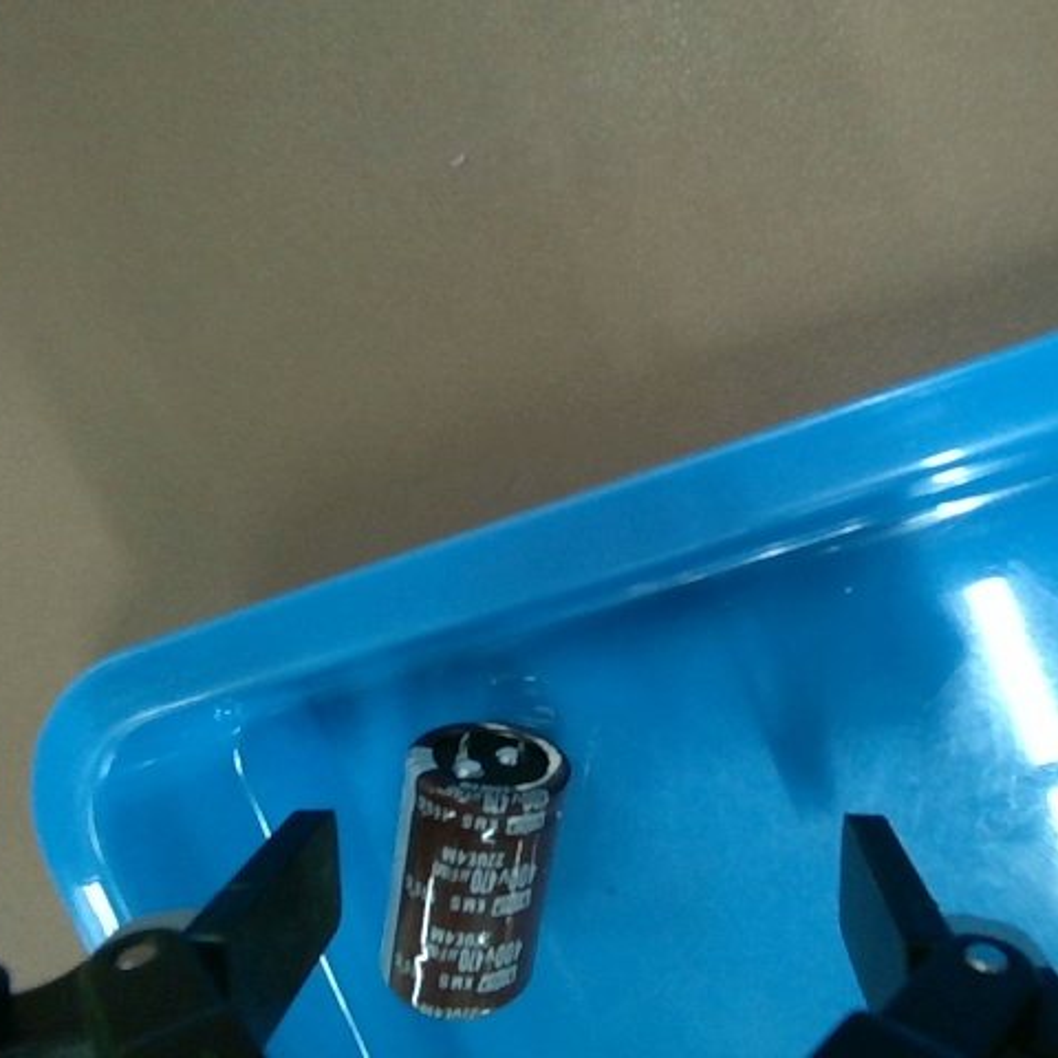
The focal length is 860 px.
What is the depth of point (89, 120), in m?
0.165
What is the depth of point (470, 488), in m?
0.167
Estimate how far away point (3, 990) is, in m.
0.099
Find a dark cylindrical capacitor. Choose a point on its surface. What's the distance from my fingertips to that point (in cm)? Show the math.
Where the fingertips would meet: pixel (590, 861), depth ≈ 16.4 cm
Dark cylindrical capacitor: pixel (483, 794), depth ≈ 14.7 cm
Ahead = object depth - fingertip depth = 14.7 - 16.4 = -1.7 cm
Right of the fingertips ≈ -1.7 cm
Down from the fingertips ≈ -1.8 cm
Straight-line distance = √(ahead² + right² + down²) = √((-1.7)² + (-1.7)² + (-1.8)²) = 3.0 cm
